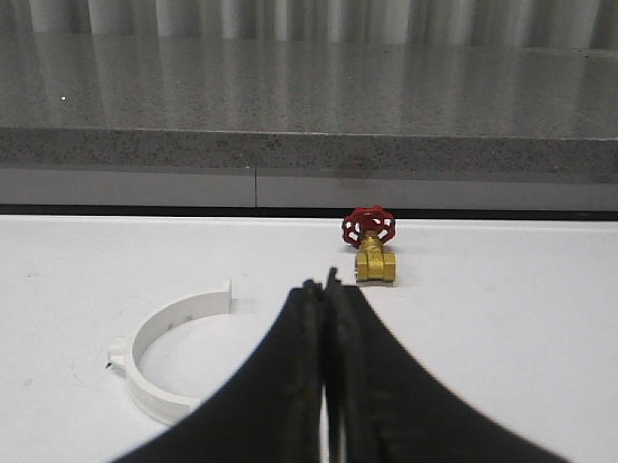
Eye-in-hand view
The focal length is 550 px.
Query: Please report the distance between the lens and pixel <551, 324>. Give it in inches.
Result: 17.5 inches.
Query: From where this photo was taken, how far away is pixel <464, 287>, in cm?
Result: 49.0 centimeters.
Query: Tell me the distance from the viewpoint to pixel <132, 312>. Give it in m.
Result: 0.455 meters.
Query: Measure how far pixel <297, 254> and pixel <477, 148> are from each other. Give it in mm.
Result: 217 millimeters.
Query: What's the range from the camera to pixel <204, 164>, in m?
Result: 0.578 meters.
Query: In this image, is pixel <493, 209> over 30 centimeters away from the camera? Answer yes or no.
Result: Yes.
